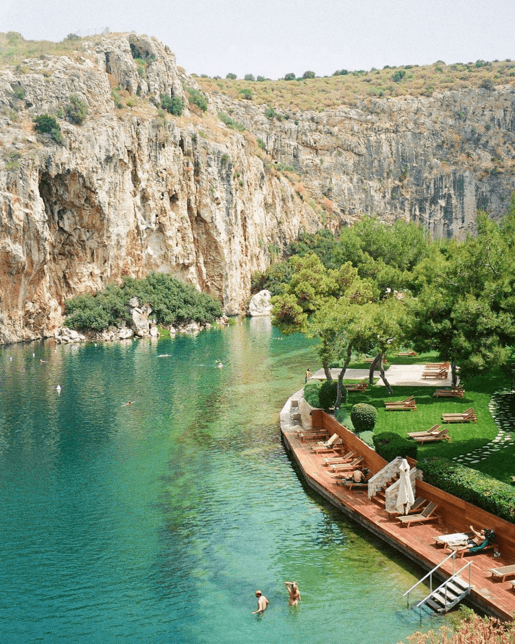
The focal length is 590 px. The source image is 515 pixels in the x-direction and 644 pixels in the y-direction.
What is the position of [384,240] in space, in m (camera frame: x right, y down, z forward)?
(10.10, -6.46, 47.25)

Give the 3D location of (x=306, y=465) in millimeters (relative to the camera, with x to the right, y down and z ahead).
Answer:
(1942, 5723, 23688)

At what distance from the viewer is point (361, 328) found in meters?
27.4

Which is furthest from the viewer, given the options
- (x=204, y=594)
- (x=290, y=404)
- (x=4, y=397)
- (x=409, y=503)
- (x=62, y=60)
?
(x=62, y=60)

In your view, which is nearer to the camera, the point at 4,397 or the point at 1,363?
the point at 4,397

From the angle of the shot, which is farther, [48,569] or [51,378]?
[51,378]

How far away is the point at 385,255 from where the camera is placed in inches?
1853

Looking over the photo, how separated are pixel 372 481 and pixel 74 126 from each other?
6236 centimetres

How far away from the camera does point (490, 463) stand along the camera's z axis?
19.9 metres

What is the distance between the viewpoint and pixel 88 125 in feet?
234

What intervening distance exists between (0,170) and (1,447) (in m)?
41.7

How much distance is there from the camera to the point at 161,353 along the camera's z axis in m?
57.0

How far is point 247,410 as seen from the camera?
112 feet

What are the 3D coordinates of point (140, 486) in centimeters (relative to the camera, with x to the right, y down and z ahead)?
(-459, 643, 2328)

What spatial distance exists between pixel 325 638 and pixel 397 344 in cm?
1725

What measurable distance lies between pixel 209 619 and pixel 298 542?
4564 millimetres

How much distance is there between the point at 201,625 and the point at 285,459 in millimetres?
11905

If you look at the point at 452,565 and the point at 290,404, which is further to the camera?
the point at 290,404

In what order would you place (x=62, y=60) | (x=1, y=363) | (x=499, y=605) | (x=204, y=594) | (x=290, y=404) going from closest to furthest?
1. (x=499, y=605)
2. (x=204, y=594)
3. (x=290, y=404)
4. (x=1, y=363)
5. (x=62, y=60)

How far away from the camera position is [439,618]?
1373 cm

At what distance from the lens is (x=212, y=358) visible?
173 ft

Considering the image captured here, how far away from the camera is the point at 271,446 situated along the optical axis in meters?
27.6

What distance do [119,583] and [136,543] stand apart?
2.25m
